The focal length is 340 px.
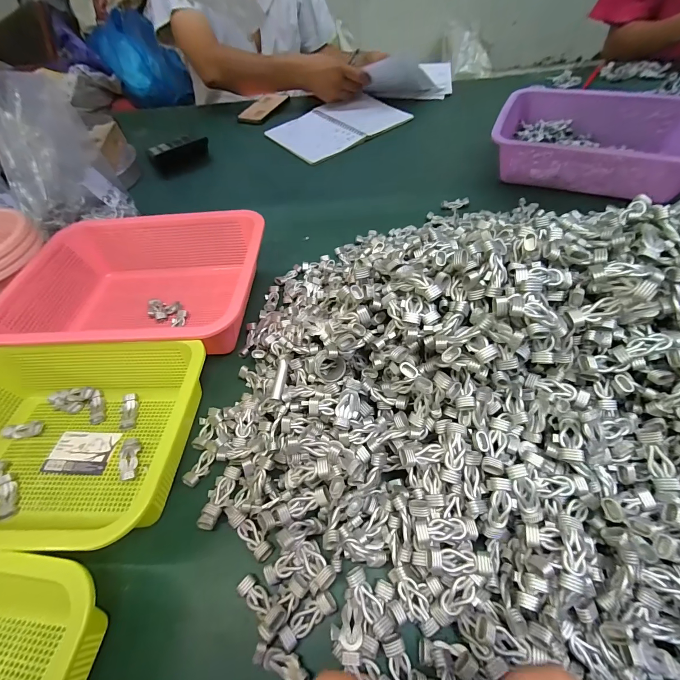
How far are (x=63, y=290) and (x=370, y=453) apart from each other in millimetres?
471

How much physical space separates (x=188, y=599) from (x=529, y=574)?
259mm

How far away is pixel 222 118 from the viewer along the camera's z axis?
83.4 cm

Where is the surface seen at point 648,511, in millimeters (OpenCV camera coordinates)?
(218, 121, 240)

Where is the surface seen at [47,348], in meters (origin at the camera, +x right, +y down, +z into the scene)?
(-0.324, 0.010, 0.377)

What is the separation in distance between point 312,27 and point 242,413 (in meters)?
1.197

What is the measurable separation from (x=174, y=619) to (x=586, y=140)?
2.776 ft

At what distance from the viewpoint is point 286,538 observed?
265 mm

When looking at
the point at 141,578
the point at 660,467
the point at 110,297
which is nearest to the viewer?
the point at 660,467

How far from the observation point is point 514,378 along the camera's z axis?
0.968 feet

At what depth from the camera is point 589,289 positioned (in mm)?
265

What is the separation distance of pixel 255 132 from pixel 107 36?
957mm

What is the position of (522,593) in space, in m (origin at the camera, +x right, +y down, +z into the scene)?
(0.124, 0.172, 0.230)

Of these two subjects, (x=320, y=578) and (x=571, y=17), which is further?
(x=571, y=17)

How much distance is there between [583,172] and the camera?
0.533m

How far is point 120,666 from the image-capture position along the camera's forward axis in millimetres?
247

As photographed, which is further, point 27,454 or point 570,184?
point 570,184

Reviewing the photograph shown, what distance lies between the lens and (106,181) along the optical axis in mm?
574

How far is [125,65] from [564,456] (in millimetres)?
1697

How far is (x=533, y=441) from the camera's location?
268 mm

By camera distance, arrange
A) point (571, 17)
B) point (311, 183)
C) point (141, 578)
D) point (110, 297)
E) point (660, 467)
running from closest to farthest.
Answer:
point (660, 467), point (141, 578), point (110, 297), point (311, 183), point (571, 17)

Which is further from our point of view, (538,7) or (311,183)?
(538,7)

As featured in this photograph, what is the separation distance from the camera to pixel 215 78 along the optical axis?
80.2 centimetres
